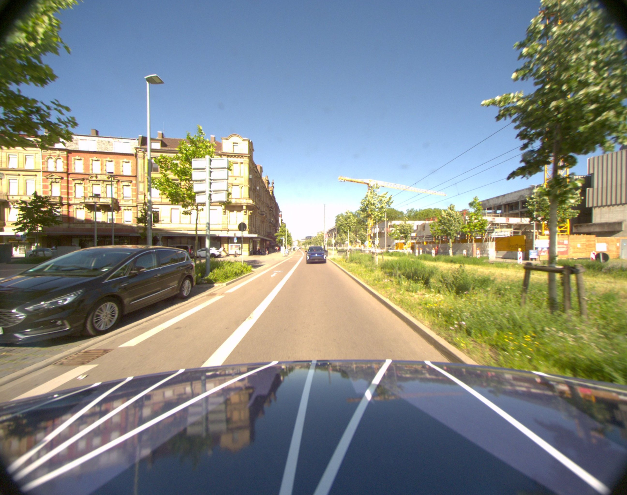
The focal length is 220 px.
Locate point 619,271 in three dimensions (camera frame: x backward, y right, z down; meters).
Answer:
(-11.66, 16.15, 1.14)

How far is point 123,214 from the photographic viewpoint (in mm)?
33092

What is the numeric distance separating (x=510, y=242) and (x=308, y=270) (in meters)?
30.1

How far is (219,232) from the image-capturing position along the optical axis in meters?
35.0

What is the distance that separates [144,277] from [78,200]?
136 feet

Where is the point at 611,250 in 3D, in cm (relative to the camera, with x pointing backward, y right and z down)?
(-2525, 3406, 4)

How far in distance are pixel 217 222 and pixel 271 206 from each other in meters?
34.4

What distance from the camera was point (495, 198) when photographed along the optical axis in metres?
62.1

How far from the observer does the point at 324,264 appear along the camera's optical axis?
746 inches

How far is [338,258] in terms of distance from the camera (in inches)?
863

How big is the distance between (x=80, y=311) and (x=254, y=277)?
875 cm

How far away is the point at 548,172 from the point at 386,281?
52201 mm

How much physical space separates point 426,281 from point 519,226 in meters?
51.9

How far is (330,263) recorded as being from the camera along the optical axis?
19.6 metres

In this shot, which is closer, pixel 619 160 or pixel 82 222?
pixel 82 222

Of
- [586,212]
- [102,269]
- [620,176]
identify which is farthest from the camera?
[586,212]

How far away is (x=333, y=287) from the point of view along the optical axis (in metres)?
9.04

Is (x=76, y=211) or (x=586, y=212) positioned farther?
(x=586, y=212)

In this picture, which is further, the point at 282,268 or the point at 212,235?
the point at 212,235

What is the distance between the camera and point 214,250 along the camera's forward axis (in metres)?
31.0

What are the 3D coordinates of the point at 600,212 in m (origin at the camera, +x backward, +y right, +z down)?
(-38.34, 49.78, -6.46)

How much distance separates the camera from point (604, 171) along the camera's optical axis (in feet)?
124

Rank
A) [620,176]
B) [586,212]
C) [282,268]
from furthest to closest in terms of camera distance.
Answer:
1. [586,212]
2. [620,176]
3. [282,268]
